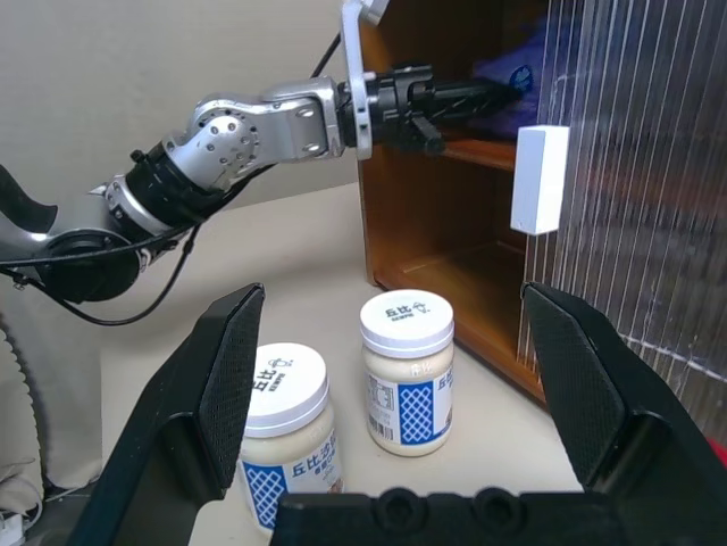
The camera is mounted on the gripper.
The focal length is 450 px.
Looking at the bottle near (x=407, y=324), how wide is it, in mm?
49 mm
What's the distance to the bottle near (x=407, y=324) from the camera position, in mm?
253 mm
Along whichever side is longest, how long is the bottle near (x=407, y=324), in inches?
4.0 in
